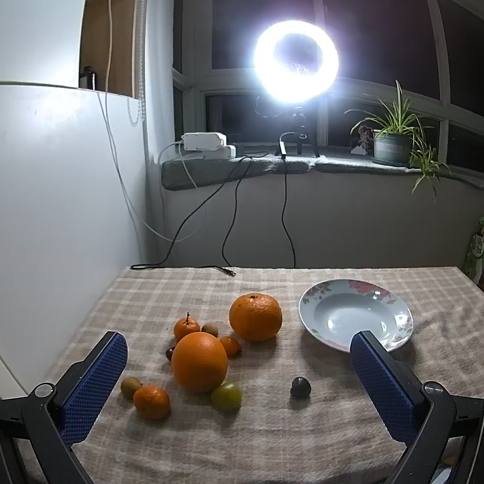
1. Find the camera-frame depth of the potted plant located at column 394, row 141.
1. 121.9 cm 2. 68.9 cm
2
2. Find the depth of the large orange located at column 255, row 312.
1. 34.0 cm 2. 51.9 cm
1
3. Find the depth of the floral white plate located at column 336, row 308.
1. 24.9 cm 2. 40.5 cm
2
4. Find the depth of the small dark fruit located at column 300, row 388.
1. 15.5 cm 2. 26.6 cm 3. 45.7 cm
2
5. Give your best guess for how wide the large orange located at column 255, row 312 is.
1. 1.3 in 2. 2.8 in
2
